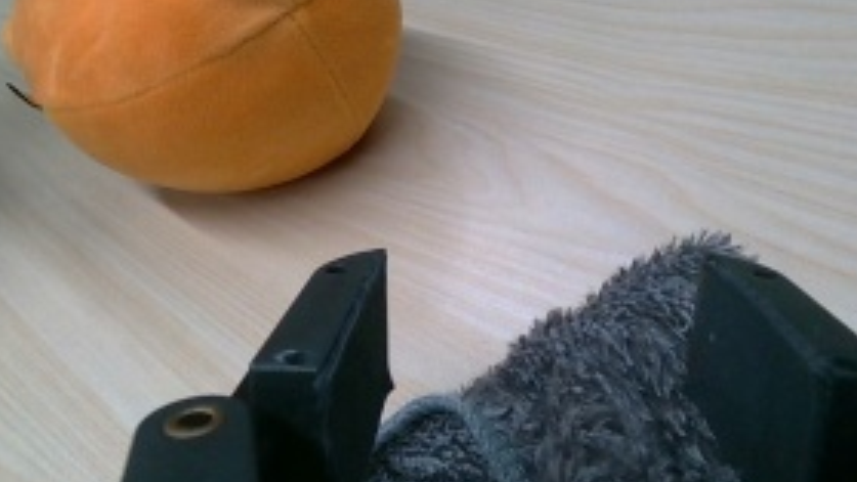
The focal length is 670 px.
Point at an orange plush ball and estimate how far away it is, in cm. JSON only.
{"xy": [201, 29], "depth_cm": 18.7}
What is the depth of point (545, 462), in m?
0.13
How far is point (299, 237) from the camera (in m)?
0.23
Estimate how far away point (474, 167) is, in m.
0.24
